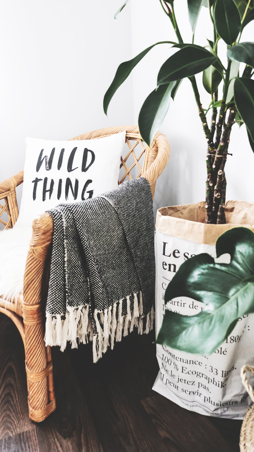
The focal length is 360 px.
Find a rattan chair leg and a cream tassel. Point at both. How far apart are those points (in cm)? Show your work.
Rattan chair leg: at (36, 324), depth ≈ 95.8 cm
Cream tassel: at (98, 335), depth ≈ 99.4 cm
Difference across the image ≈ 16.7 cm
Depth difference = 99.4 - 95.8 = 3.6 cm
Distance = √(difference across the image² + depth difference²) = √(16.7² + 3.6²) = 17.1 cm
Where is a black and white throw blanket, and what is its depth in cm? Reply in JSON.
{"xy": [102, 268], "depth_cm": 99.5}
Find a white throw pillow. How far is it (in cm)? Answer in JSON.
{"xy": [67, 172], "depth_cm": 145.1}
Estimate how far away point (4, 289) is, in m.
1.027
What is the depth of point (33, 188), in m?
1.499
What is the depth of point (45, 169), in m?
1.490
